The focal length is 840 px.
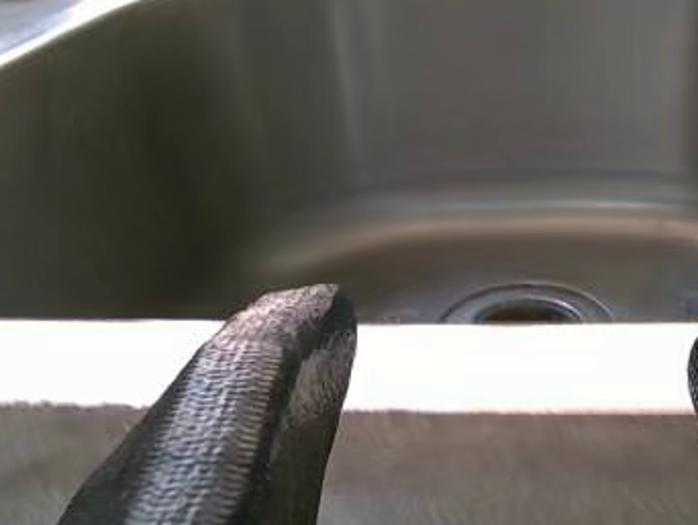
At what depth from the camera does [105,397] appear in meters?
0.139

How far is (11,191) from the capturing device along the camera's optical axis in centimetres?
36.2

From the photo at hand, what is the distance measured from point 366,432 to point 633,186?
48.0 centimetres

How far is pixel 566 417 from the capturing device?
0.382ft

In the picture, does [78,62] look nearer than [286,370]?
No

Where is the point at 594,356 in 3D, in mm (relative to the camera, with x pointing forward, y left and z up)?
(129, -39, -15)

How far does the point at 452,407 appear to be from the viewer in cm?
12.3

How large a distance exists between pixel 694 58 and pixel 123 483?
1.685 ft

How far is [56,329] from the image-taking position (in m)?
0.161

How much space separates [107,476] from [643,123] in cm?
52.6

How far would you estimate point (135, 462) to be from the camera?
69mm

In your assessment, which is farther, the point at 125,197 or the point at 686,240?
the point at 686,240

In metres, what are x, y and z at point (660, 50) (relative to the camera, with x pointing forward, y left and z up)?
(0.510, -0.200, 0.137)

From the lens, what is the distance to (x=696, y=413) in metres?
0.102

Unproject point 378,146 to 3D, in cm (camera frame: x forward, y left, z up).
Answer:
(58.1, -2.1, 8.1)

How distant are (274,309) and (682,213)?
1.633 feet

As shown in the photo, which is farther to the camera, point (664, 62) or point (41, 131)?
point (664, 62)

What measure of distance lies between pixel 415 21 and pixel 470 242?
0.154m

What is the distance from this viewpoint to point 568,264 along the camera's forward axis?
542mm

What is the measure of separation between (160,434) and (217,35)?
467 mm

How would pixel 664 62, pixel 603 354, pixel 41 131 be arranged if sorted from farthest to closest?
pixel 664 62
pixel 41 131
pixel 603 354

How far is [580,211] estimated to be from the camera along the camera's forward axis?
1.855ft

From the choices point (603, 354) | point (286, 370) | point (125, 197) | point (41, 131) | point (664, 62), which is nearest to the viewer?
point (286, 370)
